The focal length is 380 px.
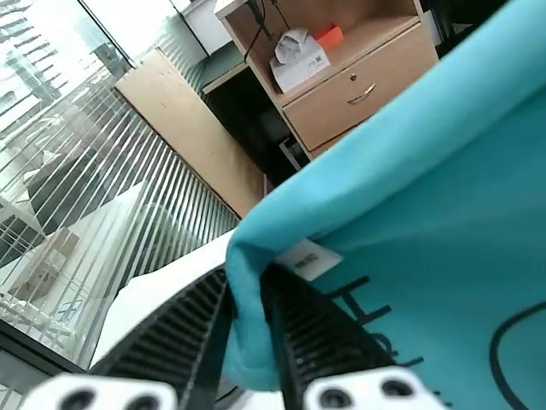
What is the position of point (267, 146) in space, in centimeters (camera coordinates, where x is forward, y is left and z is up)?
(219.1, 3.4, 33.3)

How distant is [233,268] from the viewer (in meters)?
0.117

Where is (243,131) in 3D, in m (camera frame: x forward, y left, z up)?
(2.064, 0.160, 0.391)

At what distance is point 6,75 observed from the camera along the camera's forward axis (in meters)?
0.931

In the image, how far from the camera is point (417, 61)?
59.23 inches

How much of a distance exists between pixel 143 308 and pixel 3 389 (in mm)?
223

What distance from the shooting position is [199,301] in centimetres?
10.5

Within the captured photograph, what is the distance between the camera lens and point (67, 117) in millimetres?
1060

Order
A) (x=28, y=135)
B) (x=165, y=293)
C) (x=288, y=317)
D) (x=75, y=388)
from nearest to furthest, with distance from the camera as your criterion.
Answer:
(x=75, y=388), (x=288, y=317), (x=165, y=293), (x=28, y=135)

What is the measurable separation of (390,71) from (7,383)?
59.12 inches

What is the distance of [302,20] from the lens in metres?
1.729

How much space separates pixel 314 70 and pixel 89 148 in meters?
0.954

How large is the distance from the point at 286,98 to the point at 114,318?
1158 mm

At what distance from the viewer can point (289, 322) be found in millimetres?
98

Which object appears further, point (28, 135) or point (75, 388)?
point (28, 135)

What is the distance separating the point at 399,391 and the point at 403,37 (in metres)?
1.592

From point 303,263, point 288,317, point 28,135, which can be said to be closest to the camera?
point 288,317

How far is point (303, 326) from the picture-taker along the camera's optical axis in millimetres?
96

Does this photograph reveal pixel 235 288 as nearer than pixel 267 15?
Yes

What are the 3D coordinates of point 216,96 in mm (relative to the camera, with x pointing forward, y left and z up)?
(1963, 286, 553)

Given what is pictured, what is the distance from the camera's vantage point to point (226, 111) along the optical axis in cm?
199.5

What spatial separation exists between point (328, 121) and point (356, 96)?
15.0 cm

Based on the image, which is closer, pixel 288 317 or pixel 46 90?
pixel 288 317
